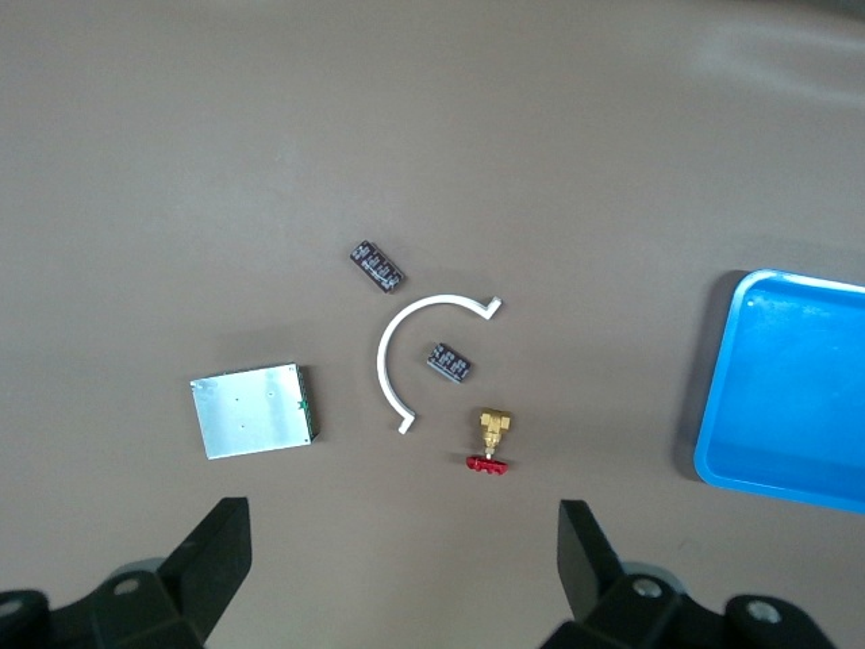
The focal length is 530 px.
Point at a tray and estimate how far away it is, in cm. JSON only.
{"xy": [781, 431], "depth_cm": 64.3}
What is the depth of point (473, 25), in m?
0.605
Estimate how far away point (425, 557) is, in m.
0.674
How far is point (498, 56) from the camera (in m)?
0.608
